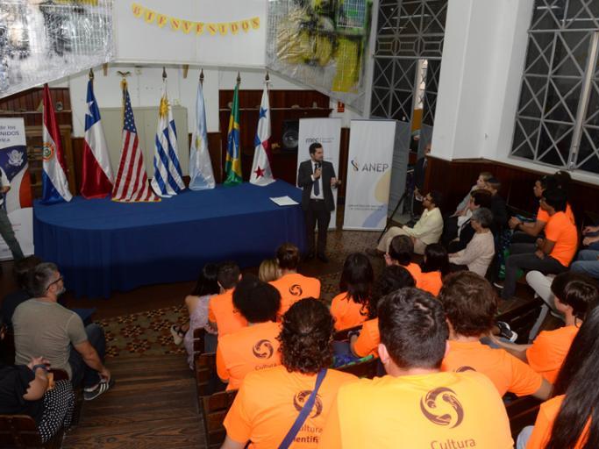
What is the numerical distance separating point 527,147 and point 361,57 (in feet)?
9.66

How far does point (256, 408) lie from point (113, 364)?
2.48 metres

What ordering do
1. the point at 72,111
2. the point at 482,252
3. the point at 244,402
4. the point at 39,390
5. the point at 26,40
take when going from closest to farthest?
the point at 244,402 < the point at 39,390 < the point at 482,252 < the point at 26,40 < the point at 72,111

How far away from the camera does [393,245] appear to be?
3.52 m

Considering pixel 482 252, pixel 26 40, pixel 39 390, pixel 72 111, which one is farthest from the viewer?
pixel 72 111

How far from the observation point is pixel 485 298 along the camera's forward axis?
7.14 feet

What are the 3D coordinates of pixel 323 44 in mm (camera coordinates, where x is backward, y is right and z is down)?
(-7440, 342, -2599)

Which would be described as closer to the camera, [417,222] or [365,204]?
[417,222]

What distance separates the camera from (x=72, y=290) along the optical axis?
491 centimetres

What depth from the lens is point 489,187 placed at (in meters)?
5.37

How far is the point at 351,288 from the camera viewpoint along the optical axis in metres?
3.09

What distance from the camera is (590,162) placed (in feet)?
18.8

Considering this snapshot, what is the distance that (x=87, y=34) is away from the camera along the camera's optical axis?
5.65 m

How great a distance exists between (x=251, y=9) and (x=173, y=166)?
2.20 meters

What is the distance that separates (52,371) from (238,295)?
1.11 m

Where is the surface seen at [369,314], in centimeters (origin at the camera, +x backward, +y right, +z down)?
(-301, 41, 52)

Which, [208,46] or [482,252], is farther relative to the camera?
[208,46]

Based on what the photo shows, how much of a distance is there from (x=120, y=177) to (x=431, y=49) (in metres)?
4.60

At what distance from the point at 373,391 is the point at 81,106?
21.7 feet

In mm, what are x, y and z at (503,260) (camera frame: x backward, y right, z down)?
(-5311, 2107, 366)

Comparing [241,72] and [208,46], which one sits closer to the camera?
[208,46]

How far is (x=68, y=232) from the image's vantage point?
4.72 m

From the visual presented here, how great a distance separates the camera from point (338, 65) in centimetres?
774
